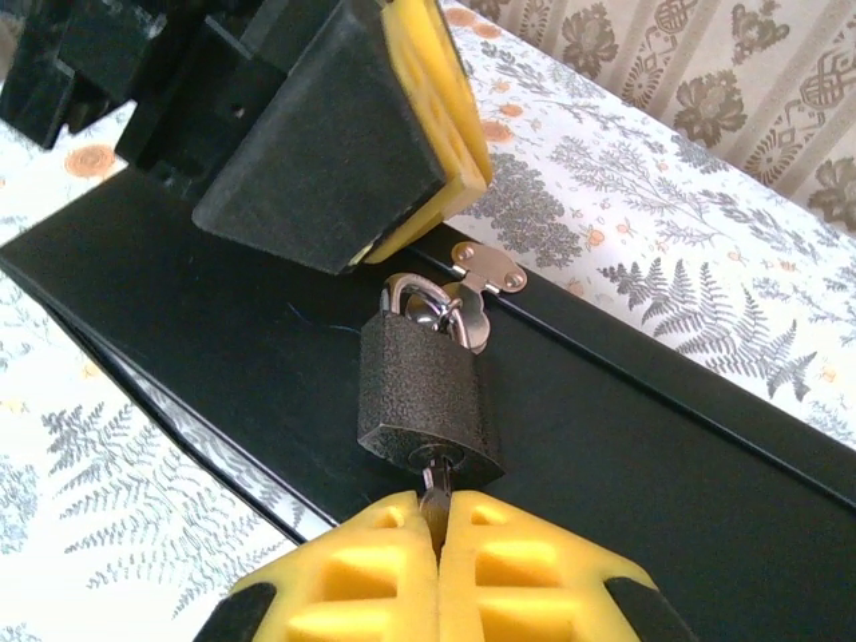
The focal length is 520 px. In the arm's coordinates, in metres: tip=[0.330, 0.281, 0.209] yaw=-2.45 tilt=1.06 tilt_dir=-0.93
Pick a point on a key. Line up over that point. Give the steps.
Key: pixel (435, 484)
Spot straight below the gripper: (397, 629)
Offset right in the image ~ -0.001 m
Offset up in the image ~ 0.006 m
Image right, in the arm's axes = (cos(yaw), sin(yaw)) = (cos(-2.45), sin(-2.45)) = (-0.770, -0.638)
Image up, in the arm's axes = (-sin(yaw), cos(yaw)) = (0.638, -0.770)
Move = offset right * image right + offset up * image up = -0.001 * (-0.770, -0.638) + 0.006 * (0.638, -0.770) = (0.005, -0.004) m
New position = tip + move = (0.330, 0.281) + (0.005, -0.004) = (0.335, 0.277) m
Distance to move = sqrt(0.005**2 + (-0.004)**2) = 0.006 m
Lined up before moving (within 0.02 m)? 0.006 < 0.02, so yes
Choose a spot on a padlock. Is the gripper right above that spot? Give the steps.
Padlock: pixel (421, 388)
Spot straight below the gripper: (397, 629)
Offset right in the image ~ -0.004 m
Offset up in the image ~ 0.024 m
Image right, in the arm's axes = (cos(yaw), sin(yaw)) = (cos(-2.45), sin(-2.45)) = (-0.770, -0.638)
Image up, in the arm's axes = (-sin(yaw), cos(yaw)) = (0.638, -0.770)
Move = offset right * image right + offset up * image up = -0.004 * (-0.770, -0.638) + 0.024 * (0.638, -0.770) = (0.018, -0.016) m
New position = tip + move = (0.330, 0.281) + (0.018, -0.016) = (0.348, 0.265) m
Distance to move = sqrt(0.018**2 + (-0.016)**2) = 0.024 m
Lined up (within 0.02 m)? 0.024 >= 0.02, so no
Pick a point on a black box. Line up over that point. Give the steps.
Black box: pixel (642, 442)
Spot straight below the gripper: (397, 629)
Offset right in the image ~ 0.052 m
Offset up in the image ~ 0.023 m
Image right, in the arm's axes = (cos(yaw), sin(yaw)) = (cos(-2.45), sin(-2.45)) = (-0.770, -0.638)
Image up, in the arm's axes = (-sin(yaw), cos(yaw)) = (0.638, -0.770)
Move = offset right * image right + offset up * image up = 0.052 * (-0.770, -0.638) + 0.023 * (0.638, -0.770) = (-0.025, -0.051) m
New position = tip + move = (0.330, 0.281) + (-0.025, -0.051) = (0.305, 0.230) m
Distance to move = sqrt((-0.025)**2 + (-0.051)**2) = 0.057 m
Lined up before moving (within 0.02 m)? 0.057 >= 0.02, so no
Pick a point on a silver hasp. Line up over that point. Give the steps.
Silver hasp: pixel (488, 272)
Spot straight below the gripper: (397, 629)
Offset right in the image ~ 0.016 m
Offset up in the image ~ 0.068 m
Image right, in the arm's axes = (cos(yaw), sin(yaw)) = (cos(-2.45), sin(-2.45)) = (-0.770, -0.638)
Image up, in the arm's axes = (-sin(yaw), cos(yaw)) = (0.638, -0.770)
Move = offset right * image right + offset up * image up = 0.016 * (-0.770, -0.638) + 0.068 * (0.638, -0.770) = (0.031, -0.063) m
New position = tip + move = (0.330, 0.281) + (0.031, -0.063) = (0.361, 0.218) m
Distance to move = sqrt(0.031**2 + (-0.063)**2) = 0.070 m
Lined up before moving (within 0.02 m)? 0.070 >= 0.02, so no
